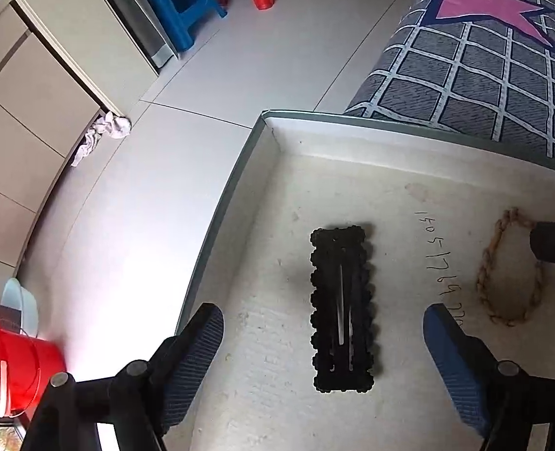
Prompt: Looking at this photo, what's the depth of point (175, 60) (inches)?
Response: Somewhere near 49.7 inches.

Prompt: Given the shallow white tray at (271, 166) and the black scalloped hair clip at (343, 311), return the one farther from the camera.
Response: I think the shallow white tray.

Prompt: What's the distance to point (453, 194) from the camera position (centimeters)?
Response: The depth is 14.3 centimeters.

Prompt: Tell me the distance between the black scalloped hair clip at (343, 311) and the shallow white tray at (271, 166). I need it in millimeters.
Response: That's roughly 93 millimeters.

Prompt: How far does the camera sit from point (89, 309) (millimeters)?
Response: About 898 millimeters.

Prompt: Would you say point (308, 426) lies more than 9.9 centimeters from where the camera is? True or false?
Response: true

